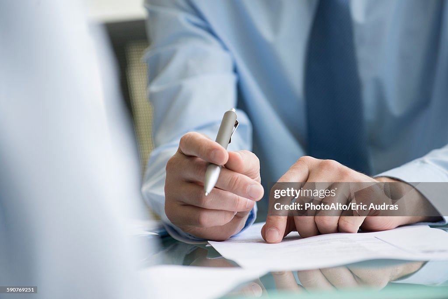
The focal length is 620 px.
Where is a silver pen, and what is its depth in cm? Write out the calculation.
Pixel: (224, 143)
Edge pixels: (205, 195), (233, 109)
Size in the image = sqrt((233 - 205)**2 + (195 - 109)**2) = 90 px
Real size ~ 10.5 cm
Distance = focal length * real size / size in the image = 620 * 10.5 / 90 = 72.3 cm
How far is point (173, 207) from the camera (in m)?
0.80
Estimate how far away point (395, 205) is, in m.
0.77
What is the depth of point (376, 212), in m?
0.75
